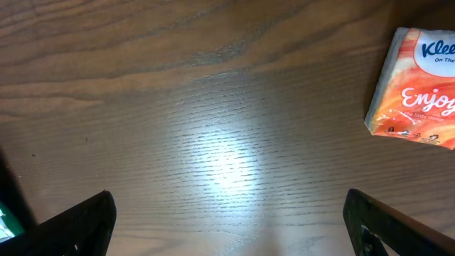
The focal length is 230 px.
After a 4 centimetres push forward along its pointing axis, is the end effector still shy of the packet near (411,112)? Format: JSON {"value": true}
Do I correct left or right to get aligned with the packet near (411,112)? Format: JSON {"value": "right"}
